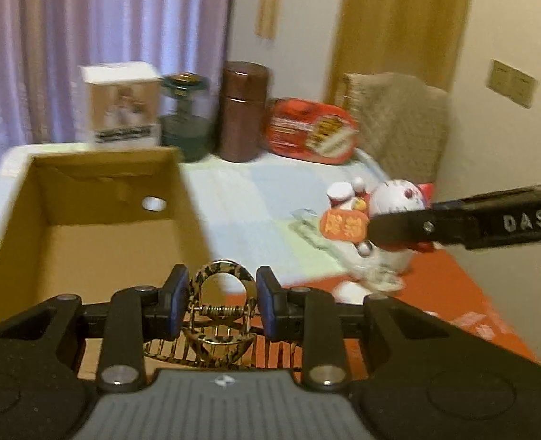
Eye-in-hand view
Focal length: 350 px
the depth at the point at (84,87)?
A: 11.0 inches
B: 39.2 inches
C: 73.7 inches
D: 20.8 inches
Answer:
D
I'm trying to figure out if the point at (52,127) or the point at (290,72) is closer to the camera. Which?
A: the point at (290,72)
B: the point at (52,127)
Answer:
A
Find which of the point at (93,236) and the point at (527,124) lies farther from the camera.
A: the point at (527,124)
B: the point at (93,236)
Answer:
A
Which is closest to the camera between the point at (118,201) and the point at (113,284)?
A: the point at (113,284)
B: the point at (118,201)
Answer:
A
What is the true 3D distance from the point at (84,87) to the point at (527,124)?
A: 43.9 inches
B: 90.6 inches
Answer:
A
